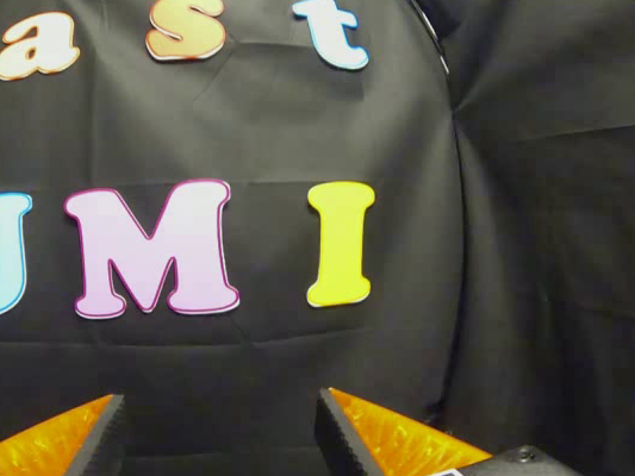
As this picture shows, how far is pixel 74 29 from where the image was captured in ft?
1.792

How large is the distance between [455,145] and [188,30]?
0.625 m

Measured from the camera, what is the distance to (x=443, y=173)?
0.778m

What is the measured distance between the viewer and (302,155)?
69.0 centimetres

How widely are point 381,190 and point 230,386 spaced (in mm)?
508

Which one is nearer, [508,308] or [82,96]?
[82,96]

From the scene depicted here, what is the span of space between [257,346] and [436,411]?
1.589 ft

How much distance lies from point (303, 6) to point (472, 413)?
3.632ft

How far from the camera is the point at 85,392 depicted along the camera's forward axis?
554 mm

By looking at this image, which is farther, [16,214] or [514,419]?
[514,419]

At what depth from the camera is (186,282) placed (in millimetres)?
622

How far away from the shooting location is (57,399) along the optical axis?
0.534m

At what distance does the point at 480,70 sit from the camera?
70.2 centimetres

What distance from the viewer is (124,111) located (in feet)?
1.911

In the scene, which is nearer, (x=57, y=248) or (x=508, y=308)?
(x=57, y=248)

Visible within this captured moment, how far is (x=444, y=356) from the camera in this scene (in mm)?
785

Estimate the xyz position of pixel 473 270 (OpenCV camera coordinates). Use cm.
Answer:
(34.6, 8.1, 78.6)

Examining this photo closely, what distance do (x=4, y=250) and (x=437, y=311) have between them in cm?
86.0

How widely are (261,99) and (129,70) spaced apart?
0.260 metres

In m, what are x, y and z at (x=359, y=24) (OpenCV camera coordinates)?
(0.128, -0.550, 0.746)

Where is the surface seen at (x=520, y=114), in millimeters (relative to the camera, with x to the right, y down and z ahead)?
(419, -265, 643)
